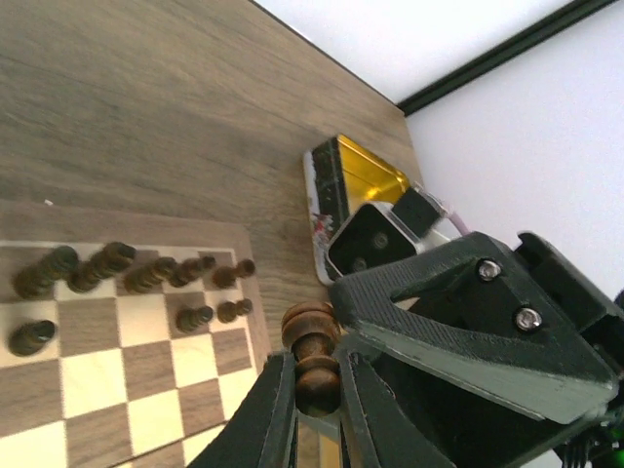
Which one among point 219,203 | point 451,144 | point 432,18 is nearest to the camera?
point 219,203

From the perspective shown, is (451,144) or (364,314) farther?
(451,144)

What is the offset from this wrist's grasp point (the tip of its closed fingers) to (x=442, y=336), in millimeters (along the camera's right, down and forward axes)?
(33, -8, 5)

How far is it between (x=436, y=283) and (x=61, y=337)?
189 mm

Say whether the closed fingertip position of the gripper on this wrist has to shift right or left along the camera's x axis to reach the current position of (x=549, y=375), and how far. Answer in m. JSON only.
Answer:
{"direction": "right", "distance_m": 0.062}

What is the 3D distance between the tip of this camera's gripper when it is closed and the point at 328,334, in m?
0.01

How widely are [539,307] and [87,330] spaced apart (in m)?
0.22

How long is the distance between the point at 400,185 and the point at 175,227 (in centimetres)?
37.3

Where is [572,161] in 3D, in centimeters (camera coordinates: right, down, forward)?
(44.7, -13.2, 65.8)

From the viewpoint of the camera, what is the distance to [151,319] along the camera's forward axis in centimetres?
23.6

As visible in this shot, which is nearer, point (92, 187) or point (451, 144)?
point (92, 187)

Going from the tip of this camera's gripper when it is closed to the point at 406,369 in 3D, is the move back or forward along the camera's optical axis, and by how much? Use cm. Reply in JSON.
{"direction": "forward", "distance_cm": 6.0}

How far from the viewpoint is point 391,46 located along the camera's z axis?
0.68 m

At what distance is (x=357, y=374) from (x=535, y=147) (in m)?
0.76

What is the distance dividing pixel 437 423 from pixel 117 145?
278 mm

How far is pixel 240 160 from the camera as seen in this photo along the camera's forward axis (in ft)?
1.25

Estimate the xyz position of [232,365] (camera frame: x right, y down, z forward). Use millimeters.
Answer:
(-59, 90, 269)

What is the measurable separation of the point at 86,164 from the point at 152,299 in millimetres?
108

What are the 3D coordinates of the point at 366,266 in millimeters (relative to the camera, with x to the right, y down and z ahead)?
(26, 15, 201)

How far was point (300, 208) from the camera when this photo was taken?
17.03 inches

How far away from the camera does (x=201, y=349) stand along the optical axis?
25.5cm

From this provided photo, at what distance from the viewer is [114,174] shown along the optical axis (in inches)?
10.85

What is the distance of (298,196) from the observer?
1.437 feet

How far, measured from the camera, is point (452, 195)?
0.78m

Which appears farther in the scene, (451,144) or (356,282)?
(451,144)

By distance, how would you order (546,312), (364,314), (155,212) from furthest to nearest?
(155,212), (546,312), (364,314)

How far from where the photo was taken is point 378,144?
0.66m
